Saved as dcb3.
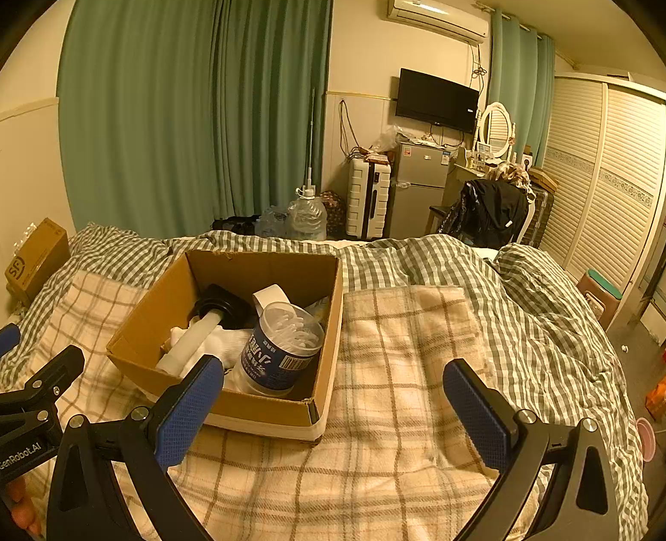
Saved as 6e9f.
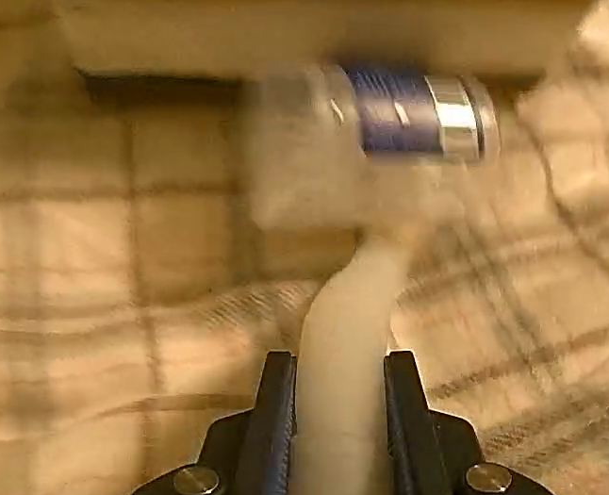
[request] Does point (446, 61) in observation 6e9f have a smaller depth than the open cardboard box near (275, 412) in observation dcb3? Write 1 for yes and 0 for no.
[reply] 0
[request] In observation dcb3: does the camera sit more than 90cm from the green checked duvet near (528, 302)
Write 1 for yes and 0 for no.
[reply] 0
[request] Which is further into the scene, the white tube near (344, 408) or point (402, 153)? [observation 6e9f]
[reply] point (402, 153)
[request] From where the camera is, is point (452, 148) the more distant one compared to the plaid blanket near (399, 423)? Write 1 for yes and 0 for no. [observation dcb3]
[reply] 1
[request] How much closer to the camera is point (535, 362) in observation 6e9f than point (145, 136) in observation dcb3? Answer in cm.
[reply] 77.8
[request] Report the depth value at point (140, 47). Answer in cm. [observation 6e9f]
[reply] 19.8
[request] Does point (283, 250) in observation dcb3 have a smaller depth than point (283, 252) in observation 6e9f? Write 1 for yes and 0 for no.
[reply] 0
